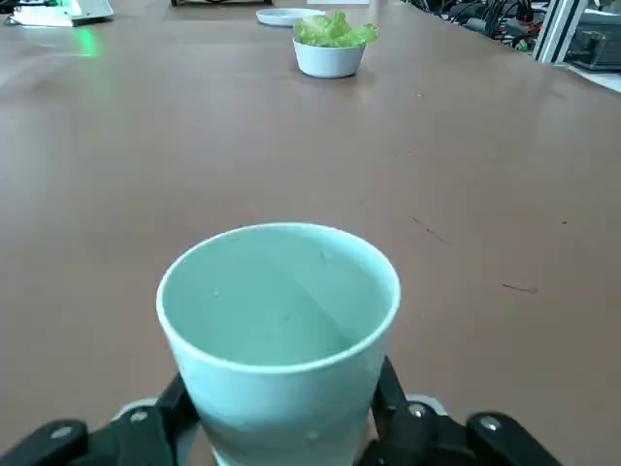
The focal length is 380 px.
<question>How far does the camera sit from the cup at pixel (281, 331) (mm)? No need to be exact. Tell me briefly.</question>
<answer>154 mm, roughly.</answer>
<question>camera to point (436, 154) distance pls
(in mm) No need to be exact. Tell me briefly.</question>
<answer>Point (436, 154) sits about 387 mm away.</answer>
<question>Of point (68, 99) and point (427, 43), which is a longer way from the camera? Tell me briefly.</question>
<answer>Point (427, 43), by depth.</answer>
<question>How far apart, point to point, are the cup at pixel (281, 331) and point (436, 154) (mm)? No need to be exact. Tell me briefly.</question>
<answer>They're about 298 mm apart.</answer>
